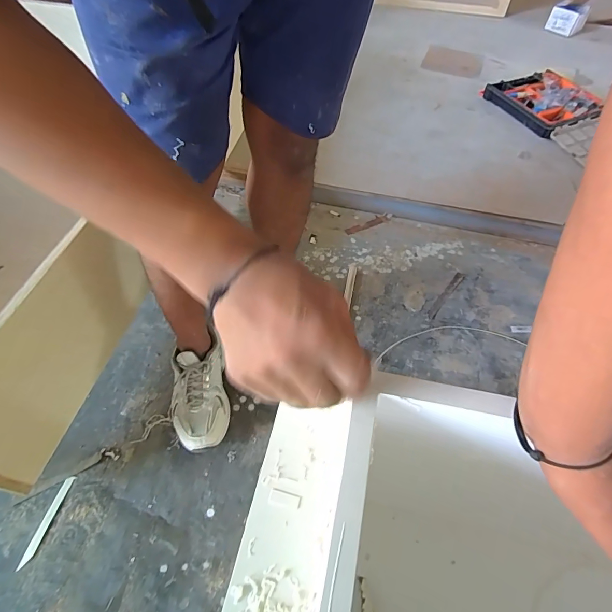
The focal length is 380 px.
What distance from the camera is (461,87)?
1412mm

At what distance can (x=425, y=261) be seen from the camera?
1.027 meters

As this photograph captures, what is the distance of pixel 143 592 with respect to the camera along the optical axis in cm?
61.7

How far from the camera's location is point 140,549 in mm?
647

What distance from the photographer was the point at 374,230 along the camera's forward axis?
108.8 centimetres

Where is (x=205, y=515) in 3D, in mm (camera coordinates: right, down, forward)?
(-178, 371, 678)

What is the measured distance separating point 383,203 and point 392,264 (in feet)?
0.704

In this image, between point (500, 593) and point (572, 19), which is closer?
point (500, 593)

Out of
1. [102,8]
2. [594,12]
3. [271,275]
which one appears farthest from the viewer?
[594,12]

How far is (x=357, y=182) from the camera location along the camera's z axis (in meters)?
1.181

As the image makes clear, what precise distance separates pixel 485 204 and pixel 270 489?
42.46 inches

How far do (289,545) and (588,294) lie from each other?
24.5 cm

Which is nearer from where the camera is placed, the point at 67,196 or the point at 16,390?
the point at 67,196

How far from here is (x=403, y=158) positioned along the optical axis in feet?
4.125

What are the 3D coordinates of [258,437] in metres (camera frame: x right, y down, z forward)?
(-0.094, 0.260, 0.756)

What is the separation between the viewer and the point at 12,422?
22.55 inches

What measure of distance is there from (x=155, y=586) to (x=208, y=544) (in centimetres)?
9.4

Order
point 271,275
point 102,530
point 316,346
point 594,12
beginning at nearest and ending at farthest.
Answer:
point 316,346 → point 271,275 → point 102,530 → point 594,12

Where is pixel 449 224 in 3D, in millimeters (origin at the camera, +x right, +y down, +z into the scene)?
(422, -242, 1113)

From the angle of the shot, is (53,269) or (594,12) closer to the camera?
(53,269)

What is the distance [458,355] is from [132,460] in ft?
2.343

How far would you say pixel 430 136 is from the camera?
1.306 m

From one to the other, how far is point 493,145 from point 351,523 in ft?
4.418
